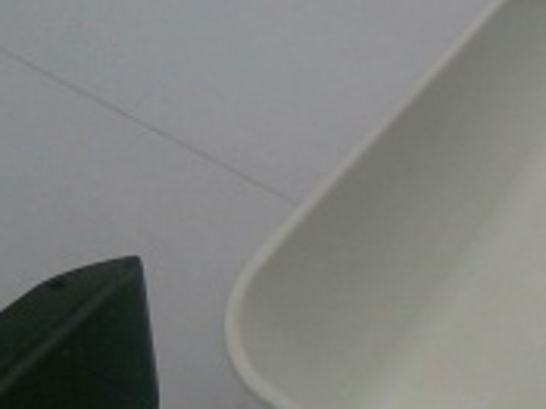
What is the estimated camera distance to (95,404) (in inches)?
3.14

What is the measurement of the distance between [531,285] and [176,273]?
13.1 centimetres

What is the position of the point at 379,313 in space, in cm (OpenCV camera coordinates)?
(3.2, 3.3, 20.1)

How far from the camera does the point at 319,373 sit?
0.595 ft

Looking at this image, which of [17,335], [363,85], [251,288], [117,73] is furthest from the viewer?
[117,73]

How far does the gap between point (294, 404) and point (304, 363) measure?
1.96 inches

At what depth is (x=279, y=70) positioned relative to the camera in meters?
0.321

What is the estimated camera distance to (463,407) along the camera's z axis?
0.204 meters

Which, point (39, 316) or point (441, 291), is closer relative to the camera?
point (39, 316)

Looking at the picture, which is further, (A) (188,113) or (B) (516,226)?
(A) (188,113)

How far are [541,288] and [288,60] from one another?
0.533 ft

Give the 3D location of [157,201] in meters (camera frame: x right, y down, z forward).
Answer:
(-0.044, -0.001, 0.288)

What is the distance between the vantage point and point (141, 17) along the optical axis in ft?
1.201

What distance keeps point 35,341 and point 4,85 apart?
1.005ft

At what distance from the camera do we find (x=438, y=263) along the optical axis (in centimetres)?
22.3

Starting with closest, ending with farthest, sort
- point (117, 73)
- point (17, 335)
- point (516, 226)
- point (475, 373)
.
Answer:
point (17, 335) → point (475, 373) → point (516, 226) → point (117, 73)

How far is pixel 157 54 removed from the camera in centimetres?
34.6

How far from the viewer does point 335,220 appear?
0.511ft

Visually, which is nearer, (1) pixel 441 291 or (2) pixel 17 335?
(2) pixel 17 335

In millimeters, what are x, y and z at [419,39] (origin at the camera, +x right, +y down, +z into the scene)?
(69, -77, 314)

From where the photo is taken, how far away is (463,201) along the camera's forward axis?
21.8 cm

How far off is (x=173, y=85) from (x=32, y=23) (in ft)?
0.319

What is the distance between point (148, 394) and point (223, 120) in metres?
0.226
